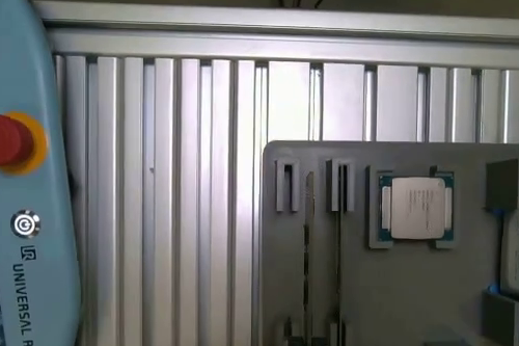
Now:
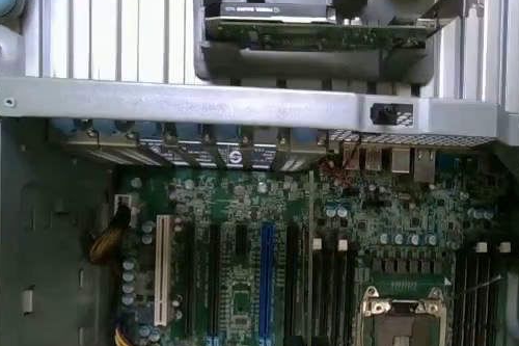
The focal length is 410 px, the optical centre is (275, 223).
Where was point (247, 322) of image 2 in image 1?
out of view
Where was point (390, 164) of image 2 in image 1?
out of view
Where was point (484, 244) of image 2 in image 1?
out of view
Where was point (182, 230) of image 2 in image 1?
out of view
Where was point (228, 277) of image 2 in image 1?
out of view
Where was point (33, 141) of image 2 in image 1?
out of view
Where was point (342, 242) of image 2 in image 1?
out of view
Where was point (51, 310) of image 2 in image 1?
out of view
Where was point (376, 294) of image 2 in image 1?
out of view
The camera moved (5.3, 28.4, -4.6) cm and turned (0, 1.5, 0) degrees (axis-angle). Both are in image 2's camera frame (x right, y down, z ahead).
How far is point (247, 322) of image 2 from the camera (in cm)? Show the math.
Match in image 1: out of view, so can't triangulate
Depth by eye ≈ 33.6 cm
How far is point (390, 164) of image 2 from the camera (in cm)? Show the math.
Match in image 1: out of view, so can't triangulate
Depth by eye ≈ 31.3 cm
